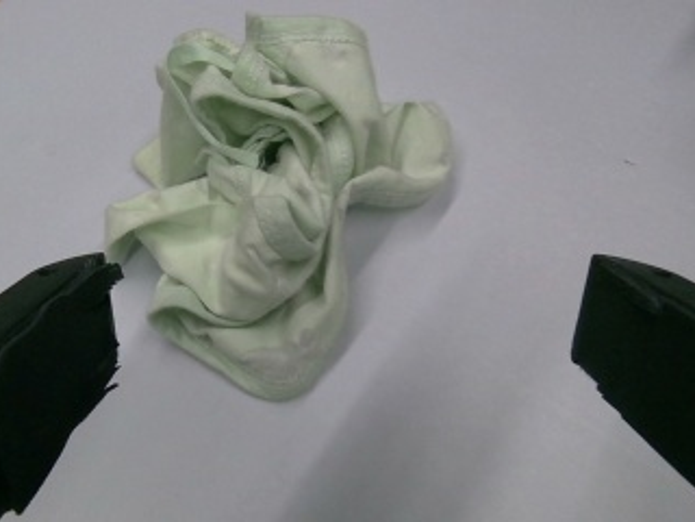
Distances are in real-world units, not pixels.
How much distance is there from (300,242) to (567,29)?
8.44 inches

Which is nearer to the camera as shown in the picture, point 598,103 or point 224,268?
point 224,268

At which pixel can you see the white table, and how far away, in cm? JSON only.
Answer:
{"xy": [552, 131], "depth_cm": 22.8}

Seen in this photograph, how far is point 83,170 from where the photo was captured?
218 millimetres

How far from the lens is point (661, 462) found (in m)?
0.157

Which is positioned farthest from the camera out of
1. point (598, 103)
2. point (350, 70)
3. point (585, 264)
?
point (598, 103)

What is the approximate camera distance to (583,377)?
0.170m

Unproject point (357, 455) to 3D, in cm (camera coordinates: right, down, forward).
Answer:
(0.3, 6.4, 15.5)

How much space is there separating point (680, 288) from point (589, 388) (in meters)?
0.102

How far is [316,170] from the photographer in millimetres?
165

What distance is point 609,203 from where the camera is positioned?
0.682 feet

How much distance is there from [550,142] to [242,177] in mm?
145

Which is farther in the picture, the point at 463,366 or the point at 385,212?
the point at 385,212

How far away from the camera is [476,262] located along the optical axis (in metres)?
0.192

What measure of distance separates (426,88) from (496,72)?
0.038 meters

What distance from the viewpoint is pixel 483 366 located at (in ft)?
0.562

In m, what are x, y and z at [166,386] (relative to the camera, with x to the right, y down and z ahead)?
(-0.066, 0.045, 0.166)

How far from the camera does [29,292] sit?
0.233ft
